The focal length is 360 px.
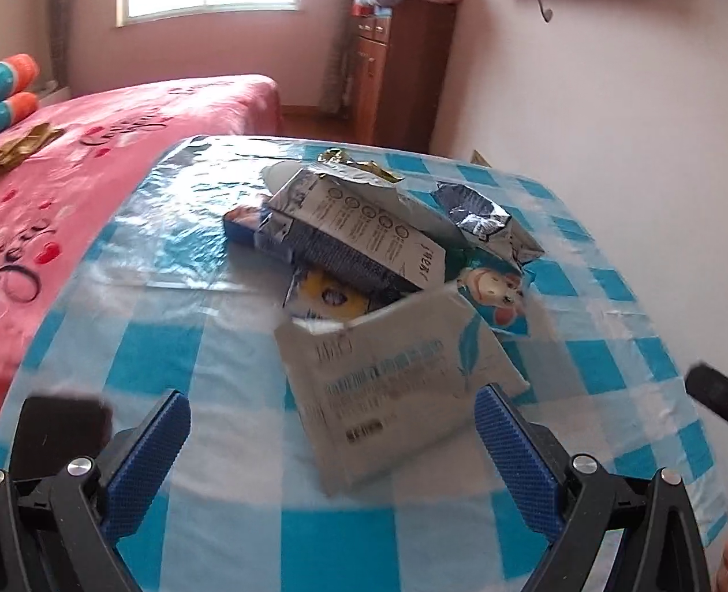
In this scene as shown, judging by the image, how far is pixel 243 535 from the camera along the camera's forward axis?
0.13m

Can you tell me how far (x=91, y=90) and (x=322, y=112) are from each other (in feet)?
6.43

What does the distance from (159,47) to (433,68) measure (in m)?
2.05

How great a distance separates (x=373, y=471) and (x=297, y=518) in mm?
47

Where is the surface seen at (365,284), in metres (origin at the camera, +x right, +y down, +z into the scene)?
(0.001, -0.008, 0.242)

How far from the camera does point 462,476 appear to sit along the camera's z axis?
0.17 meters

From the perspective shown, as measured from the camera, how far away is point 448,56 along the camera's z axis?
4.453ft

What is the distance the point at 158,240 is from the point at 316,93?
2.57m

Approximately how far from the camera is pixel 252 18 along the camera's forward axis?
73.58 inches

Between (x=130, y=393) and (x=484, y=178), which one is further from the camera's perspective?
(x=484, y=178)

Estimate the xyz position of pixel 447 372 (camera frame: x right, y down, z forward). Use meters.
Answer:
(0.047, 0.042, 0.192)

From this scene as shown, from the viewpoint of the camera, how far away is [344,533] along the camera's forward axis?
0.471 feet

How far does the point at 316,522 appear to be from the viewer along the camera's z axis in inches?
5.73

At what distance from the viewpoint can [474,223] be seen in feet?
0.90

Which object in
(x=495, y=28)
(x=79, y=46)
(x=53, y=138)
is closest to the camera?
(x=53, y=138)

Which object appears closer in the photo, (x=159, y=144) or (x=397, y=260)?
(x=397, y=260)

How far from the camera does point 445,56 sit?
136.0 centimetres

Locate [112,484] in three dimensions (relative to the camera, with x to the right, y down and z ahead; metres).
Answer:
(-0.055, 0.043, 0.055)

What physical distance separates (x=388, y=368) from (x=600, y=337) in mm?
237

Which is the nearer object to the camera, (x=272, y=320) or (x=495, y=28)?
(x=272, y=320)

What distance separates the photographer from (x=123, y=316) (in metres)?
0.21

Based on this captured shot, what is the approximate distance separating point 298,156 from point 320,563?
43.4 cm

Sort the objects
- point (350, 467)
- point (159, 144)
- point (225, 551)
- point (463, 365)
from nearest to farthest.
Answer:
point (225, 551) → point (350, 467) → point (463, 365) → point (159, 144)
